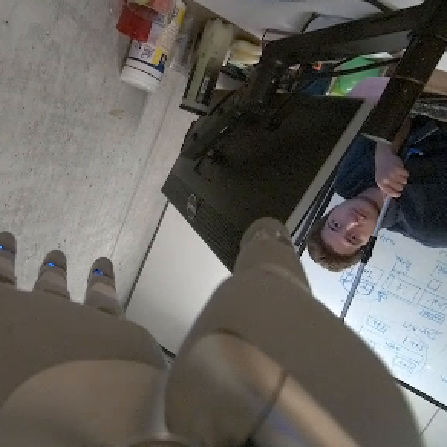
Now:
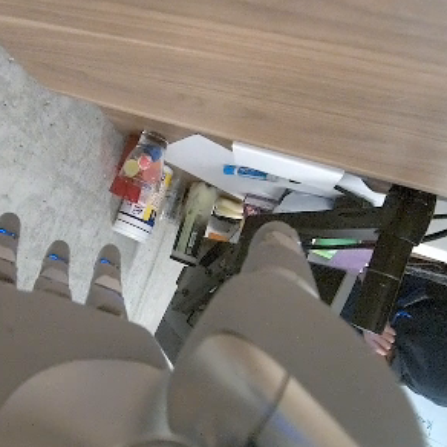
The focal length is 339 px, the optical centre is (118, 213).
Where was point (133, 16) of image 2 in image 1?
out of view
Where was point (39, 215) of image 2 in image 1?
[43, 50]
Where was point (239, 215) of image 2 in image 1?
[256, 57]
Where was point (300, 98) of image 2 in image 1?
out of view
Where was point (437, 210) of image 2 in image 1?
out of view
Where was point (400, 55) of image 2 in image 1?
out of view
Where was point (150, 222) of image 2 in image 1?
[160, 68]
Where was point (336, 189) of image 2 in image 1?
[369, 1]
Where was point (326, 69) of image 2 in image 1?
out of view
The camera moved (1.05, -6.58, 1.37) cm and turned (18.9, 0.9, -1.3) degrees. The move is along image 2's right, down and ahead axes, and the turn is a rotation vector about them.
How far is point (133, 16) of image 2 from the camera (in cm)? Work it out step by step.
Match in image 1: out of view, so can't triangulate
Depth ≈ 28.0 cm
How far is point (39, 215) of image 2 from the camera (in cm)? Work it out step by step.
Match in image 1: (43, 50)
Lens distortion: small, but non-square pixels can throw off triangulation
Depth ≈ 66.3 cm
